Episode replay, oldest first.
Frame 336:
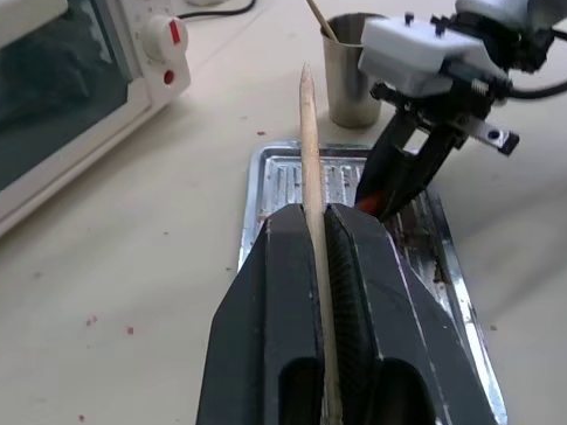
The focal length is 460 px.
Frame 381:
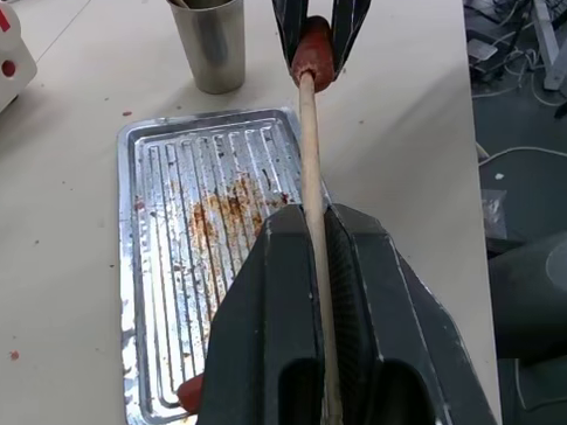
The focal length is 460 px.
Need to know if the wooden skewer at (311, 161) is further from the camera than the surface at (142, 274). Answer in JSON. {"answer": false}
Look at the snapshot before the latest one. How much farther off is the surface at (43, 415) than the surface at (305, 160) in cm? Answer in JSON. {"answer_cm": 14.1}
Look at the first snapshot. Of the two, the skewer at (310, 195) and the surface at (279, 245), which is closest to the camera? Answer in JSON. {"answer": "surface at (279, 245)"}
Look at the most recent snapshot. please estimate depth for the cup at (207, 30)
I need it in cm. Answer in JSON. {"answer_cm": 34.6}
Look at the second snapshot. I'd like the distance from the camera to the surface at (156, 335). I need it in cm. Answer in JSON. {"answer_cm": 26.1}
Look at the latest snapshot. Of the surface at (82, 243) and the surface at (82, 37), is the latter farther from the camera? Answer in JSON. {"answer": true}
